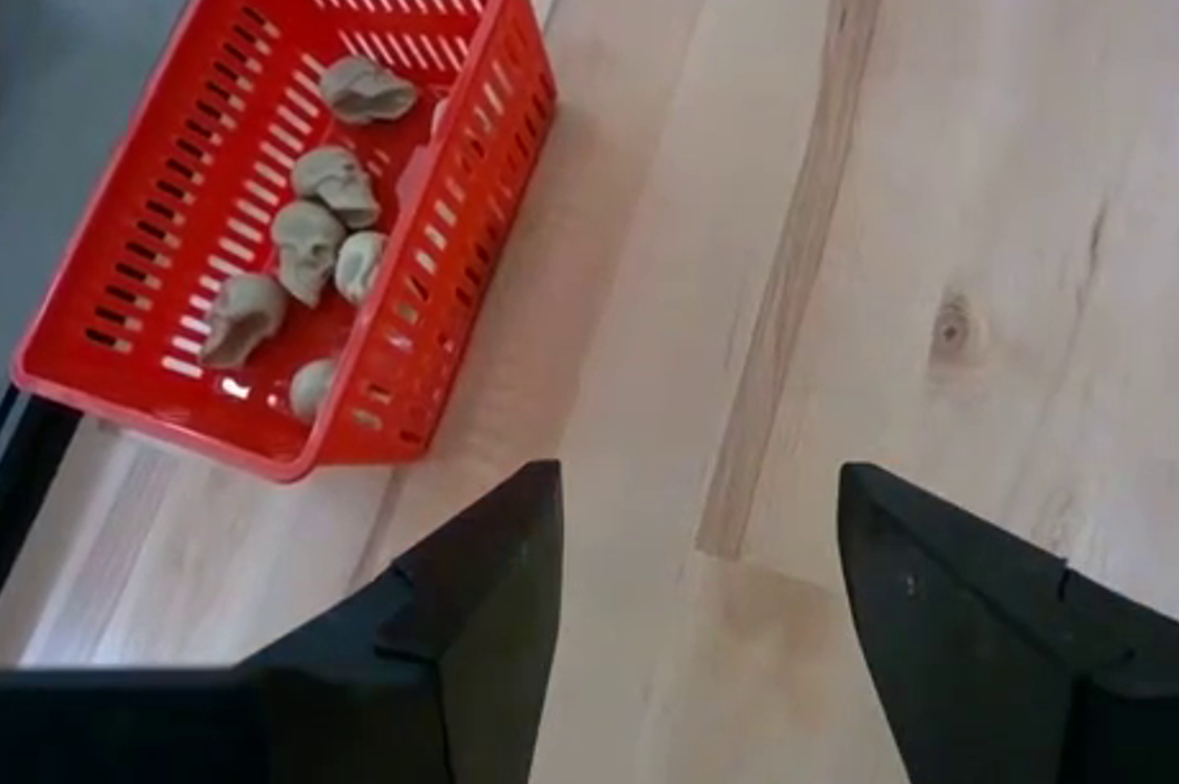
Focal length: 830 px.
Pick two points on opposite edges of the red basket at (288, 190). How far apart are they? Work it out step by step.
True size ≈ 11.5 cm
Edge pixels: (139, 111), (502, 245)
Apparent size = √((502 - 139)² + (245 - 111)²) = 387 px
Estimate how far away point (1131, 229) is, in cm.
19.6
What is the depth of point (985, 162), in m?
0.213
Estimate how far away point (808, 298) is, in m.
0.217
